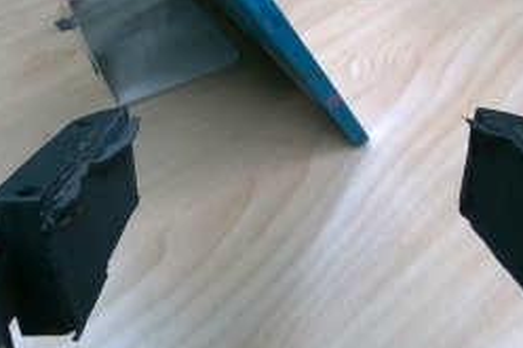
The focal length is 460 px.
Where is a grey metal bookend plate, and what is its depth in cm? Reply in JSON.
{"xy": [157, 45], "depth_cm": 30.5}
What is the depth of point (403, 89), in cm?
27.0
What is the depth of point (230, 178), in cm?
22.9
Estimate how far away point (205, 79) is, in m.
0.281
